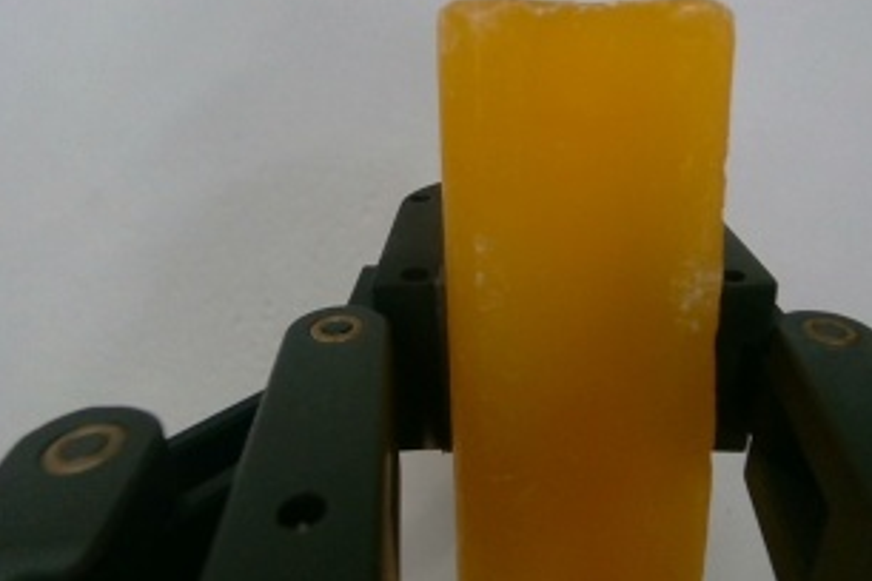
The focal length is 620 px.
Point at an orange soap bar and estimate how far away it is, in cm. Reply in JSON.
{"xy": [585, 86], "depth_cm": 6.8}
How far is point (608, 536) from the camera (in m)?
0.08
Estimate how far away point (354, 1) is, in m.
0.18
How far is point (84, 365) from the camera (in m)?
0.17
